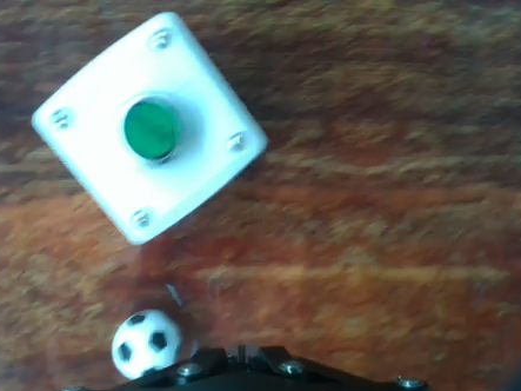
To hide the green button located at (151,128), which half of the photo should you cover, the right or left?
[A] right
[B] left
B
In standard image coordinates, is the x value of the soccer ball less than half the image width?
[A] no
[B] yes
B
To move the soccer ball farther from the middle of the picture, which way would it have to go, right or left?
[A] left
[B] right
A
